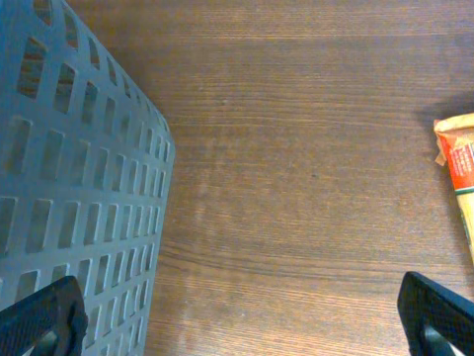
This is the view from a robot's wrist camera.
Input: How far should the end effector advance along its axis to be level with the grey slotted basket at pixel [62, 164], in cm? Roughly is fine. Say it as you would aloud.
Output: Nine centimetres
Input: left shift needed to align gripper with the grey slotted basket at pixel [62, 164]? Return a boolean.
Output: True
